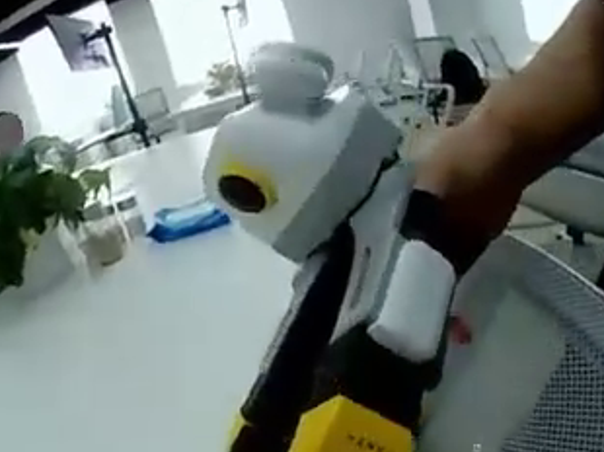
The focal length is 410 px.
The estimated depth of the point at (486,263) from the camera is two hundred seventy-one millimetres.
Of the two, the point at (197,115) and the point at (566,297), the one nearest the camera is the point at (566,297).
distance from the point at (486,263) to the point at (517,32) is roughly five thousand ninety-three millimetres
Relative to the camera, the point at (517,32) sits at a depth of four thousand twenty-three millimetres.
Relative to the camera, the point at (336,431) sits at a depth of eighty-five millimetres.
